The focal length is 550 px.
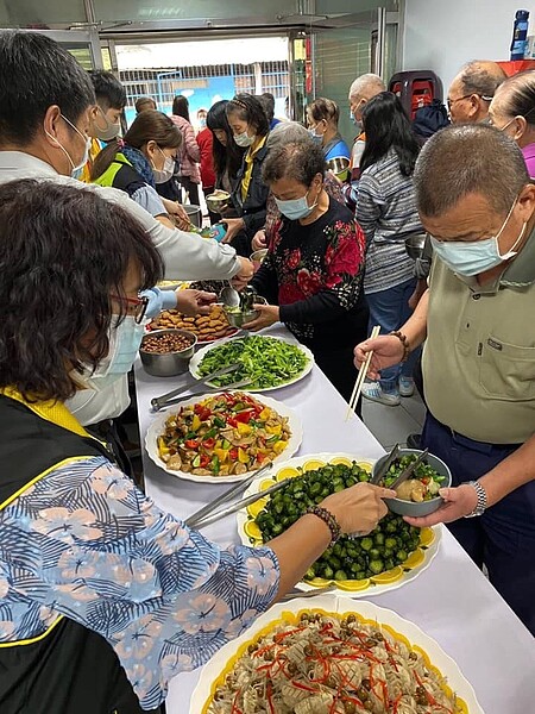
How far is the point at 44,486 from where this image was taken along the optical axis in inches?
28.3

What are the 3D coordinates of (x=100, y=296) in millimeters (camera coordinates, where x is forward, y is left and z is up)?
(854, 258, 93)

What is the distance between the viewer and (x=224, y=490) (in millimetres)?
1568

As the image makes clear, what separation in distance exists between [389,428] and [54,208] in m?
2.91

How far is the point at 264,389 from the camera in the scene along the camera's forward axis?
6.50 feet

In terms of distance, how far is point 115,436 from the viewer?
1708mm

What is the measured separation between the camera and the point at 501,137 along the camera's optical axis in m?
1.26

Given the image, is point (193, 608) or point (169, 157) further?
point (169, 157)

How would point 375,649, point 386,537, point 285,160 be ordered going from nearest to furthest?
1. point 375,649
2. point 386,537
3. point 285,160

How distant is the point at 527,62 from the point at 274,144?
81.3 inches

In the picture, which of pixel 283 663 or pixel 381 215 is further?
pixel 381 215

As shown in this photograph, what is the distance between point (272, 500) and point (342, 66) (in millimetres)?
6675

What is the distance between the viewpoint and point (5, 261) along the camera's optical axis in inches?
31.5

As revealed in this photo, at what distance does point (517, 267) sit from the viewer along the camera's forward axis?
1.34 meters

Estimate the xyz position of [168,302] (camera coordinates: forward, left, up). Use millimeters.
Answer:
(2352, 421, 230)

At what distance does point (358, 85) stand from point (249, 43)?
13.1ft

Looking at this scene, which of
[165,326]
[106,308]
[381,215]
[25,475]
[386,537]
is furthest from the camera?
[381,215]

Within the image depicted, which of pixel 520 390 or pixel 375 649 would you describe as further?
pixel 520 390

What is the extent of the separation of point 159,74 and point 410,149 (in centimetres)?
552

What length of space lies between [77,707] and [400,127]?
3266 millimetres

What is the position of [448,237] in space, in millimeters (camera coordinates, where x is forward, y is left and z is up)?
(1349, -441, 291)

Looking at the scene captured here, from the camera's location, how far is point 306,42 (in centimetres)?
734

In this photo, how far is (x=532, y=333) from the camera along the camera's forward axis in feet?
4.48
